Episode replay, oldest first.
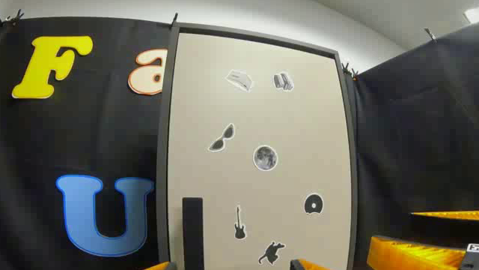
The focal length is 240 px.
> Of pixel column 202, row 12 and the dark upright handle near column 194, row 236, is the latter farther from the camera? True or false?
false
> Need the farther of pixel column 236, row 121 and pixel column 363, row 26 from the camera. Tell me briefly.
Farther: pixel column 363, row 26
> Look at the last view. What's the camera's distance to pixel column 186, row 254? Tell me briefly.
12.5 inches from the camera.
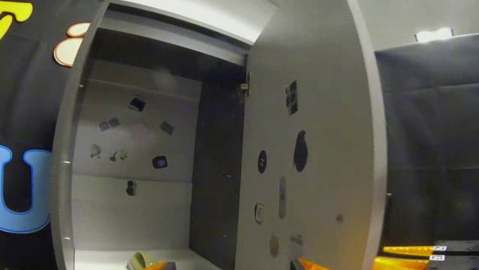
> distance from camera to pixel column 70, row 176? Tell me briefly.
19.2 inches or so.
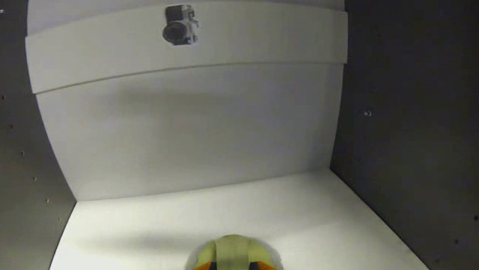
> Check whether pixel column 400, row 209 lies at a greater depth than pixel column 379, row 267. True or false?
true
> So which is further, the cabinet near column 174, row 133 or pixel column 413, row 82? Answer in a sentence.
It's the cabinet near column 174, row 133.
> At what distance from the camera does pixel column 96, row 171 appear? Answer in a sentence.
Its depth is about 9.8 inches.
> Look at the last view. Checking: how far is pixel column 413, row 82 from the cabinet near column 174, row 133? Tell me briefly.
Roughly 9.6 inches.
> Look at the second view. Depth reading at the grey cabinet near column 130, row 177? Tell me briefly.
24.5 inches or so.
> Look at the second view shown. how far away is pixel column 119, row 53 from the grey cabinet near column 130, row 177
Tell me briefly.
Approximately 15.3 inches.
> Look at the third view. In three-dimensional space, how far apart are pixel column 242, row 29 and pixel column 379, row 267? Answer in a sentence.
That's roughly 11.4 inches.
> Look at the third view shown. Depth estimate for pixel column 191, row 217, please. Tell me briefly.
9.6 inches.
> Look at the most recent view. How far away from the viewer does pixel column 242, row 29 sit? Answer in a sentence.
It's roughly 8.6 inches from the lens.
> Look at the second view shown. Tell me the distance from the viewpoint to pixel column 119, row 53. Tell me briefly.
Around 21.2 inches.
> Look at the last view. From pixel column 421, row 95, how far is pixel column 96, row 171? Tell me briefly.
About 13.8 inches apart.
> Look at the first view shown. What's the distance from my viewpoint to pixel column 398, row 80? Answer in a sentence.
It's roughly 42.3 inches from the lens.
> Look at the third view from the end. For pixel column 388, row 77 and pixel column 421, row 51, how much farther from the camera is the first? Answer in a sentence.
The gap is 8.3 inches.
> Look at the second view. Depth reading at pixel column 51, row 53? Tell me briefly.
Depth: 24.6 inches.
